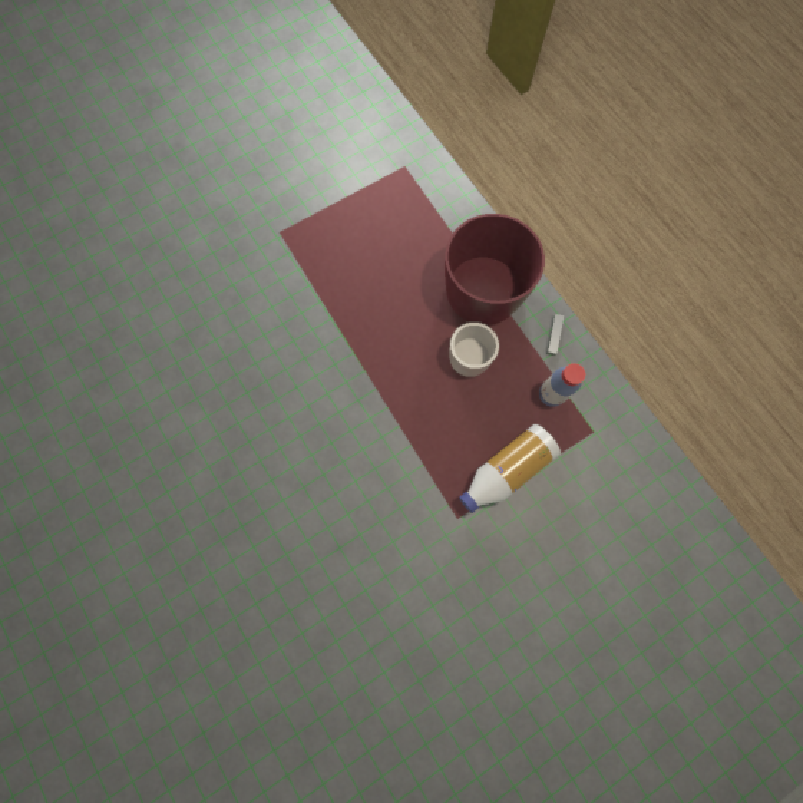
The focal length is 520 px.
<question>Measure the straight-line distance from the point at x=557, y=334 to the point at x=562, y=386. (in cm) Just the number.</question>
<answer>13.7</answer>
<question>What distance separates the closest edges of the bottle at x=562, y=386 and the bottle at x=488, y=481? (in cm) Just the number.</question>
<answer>4.9</answer>
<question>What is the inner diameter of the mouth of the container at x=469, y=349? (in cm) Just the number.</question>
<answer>6.5</answer>
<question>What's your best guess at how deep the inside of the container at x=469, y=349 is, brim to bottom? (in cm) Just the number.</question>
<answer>5.1</answer>
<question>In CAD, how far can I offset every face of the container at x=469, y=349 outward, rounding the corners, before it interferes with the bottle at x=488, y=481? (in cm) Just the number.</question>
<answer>11.3</answer>
